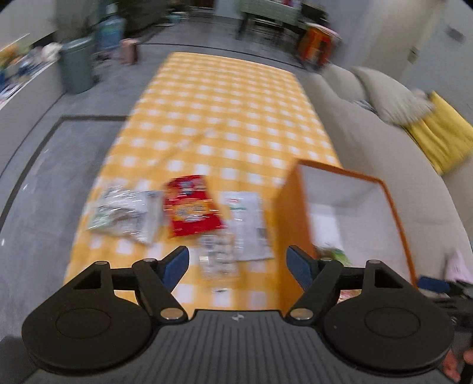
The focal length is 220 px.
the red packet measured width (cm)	8.1
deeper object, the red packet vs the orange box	orange box
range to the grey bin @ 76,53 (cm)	94.4
